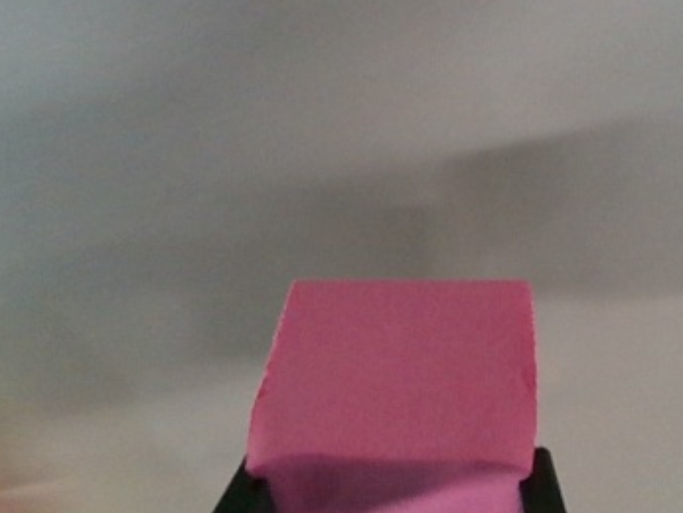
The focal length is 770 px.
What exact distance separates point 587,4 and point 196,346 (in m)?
0.19

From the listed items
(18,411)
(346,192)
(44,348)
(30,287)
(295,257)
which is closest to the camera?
(346,192)

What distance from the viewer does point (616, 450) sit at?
12.03 inches

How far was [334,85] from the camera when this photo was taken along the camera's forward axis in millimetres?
220

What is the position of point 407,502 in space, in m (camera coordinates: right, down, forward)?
(0.013, 0.045, 0.144)

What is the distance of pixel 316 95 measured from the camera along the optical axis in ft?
0.73

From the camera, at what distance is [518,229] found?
0.24m

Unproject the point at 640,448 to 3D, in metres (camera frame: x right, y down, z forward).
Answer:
(0.122, 0.079, 0.303)

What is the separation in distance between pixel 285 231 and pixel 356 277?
2.9 cm

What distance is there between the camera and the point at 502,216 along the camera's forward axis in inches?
9.43

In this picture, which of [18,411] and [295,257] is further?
[18,411]

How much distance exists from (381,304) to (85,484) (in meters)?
0.25

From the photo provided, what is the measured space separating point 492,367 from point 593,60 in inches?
3.79

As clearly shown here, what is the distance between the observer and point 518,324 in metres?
0.17

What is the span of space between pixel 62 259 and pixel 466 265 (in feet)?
0.46

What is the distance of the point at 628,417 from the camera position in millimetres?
291

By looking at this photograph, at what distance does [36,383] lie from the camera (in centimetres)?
32.9

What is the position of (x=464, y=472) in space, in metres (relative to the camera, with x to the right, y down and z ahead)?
(0.022, 0.039, 0.138)

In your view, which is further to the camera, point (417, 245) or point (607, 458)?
point (607, 458)

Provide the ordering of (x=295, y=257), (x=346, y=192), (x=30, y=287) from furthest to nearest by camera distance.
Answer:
1. (x=30, y=287)
2. (x=295, y=257)
3. (x=346, y=192)

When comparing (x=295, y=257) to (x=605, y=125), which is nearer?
(x=605, y=125)

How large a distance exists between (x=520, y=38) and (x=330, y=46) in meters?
0.05

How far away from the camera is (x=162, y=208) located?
0.850 feet
